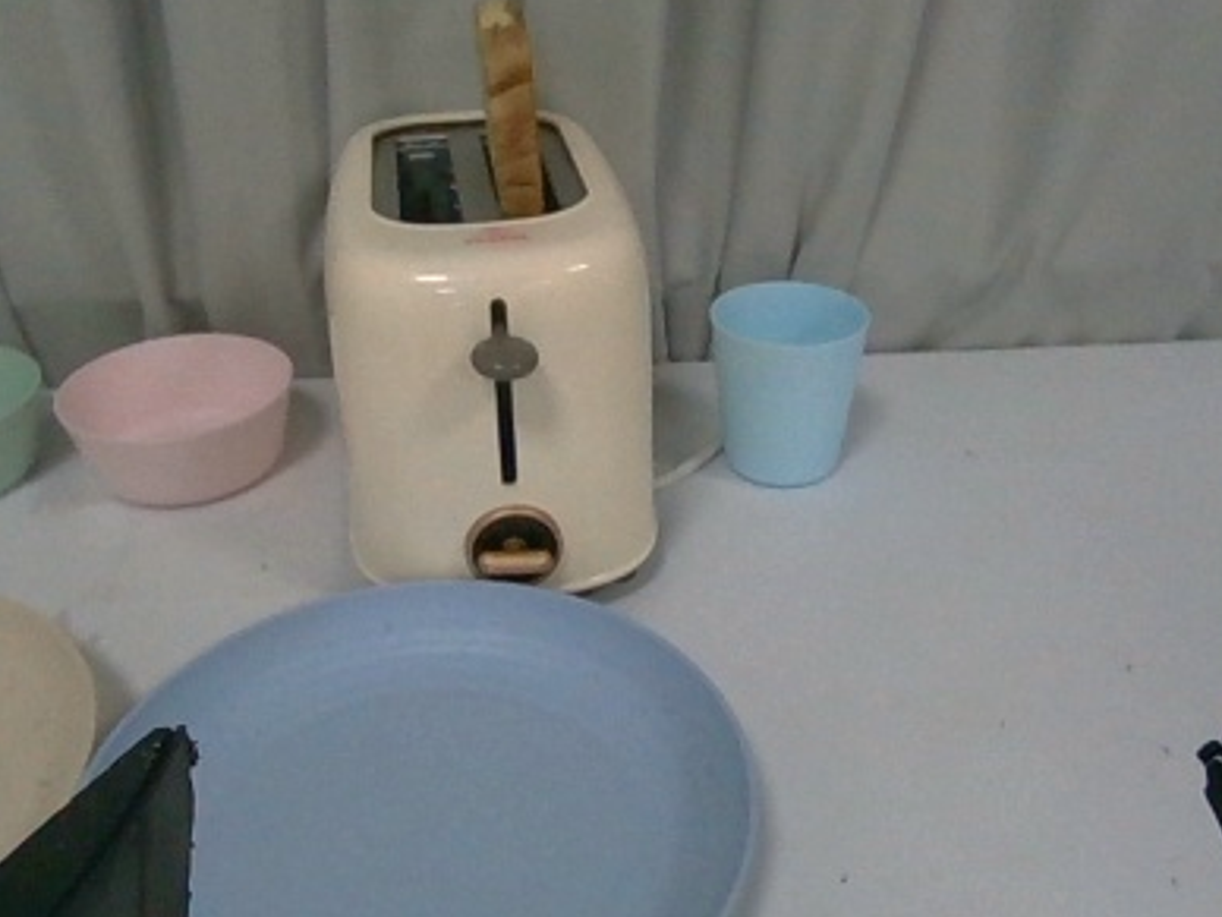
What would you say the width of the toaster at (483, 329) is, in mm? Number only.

125

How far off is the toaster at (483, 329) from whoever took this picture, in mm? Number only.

467

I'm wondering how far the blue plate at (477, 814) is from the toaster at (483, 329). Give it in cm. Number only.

17.4

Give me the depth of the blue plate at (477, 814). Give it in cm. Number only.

43.7

